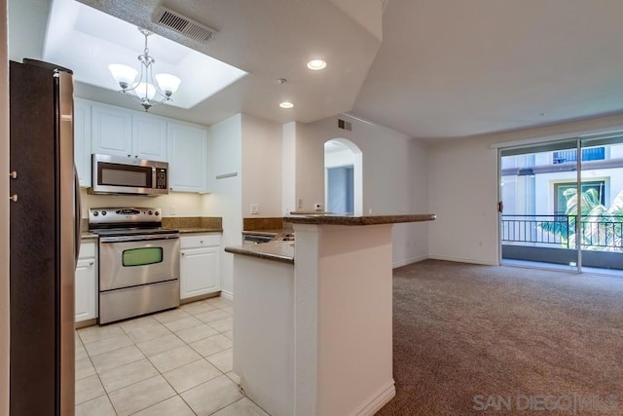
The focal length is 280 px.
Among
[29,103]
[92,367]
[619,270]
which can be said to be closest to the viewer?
[29,103]

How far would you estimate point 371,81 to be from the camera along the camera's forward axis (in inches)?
132

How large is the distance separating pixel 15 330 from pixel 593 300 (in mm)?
5261

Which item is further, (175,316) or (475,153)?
(475,153)

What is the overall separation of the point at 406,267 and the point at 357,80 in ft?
13.0

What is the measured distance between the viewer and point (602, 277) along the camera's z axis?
4.63 metres

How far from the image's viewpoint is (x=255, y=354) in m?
1.67

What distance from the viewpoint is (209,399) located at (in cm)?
171

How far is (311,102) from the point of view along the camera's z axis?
3.13 m

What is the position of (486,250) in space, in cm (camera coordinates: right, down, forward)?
(360, 88, 579)

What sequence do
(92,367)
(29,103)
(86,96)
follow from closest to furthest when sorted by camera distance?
1. (29,103)
2. (92,367)
3. (86,96)

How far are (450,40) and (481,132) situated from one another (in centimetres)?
371

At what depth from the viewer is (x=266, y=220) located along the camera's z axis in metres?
3.78

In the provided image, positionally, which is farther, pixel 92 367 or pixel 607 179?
pixel 607 179

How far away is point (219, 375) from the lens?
1.97 m

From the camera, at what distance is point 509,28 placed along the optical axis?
7.69 feet

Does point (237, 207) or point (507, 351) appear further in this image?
point (237, 207)

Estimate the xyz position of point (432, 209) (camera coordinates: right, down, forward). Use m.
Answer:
(2.84, 0.05, 6.57)

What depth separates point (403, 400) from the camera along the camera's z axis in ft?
5.49

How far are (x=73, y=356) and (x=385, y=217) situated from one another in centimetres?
155

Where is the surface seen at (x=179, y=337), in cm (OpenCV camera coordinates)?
(-122, 119, 259)

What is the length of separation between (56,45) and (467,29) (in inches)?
141

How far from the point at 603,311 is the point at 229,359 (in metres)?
3.98
